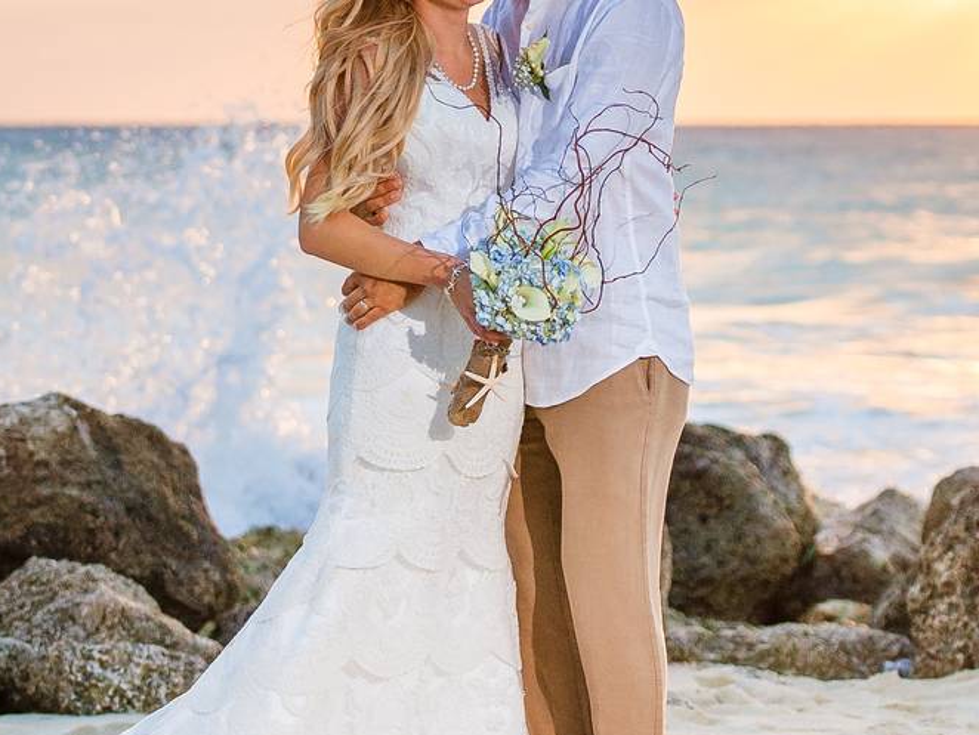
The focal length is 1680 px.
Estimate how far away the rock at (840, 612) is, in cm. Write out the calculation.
Opposite edges: (804, 611), (873, 616)
Real size ≈ 36.6 cm
Size in pixels = √((873 - 804)² + (616 - 611)²) = 69 px
Distance = focal length × real size / size in pixels = 1680 × 36.6 / 69 = 891.1 cm
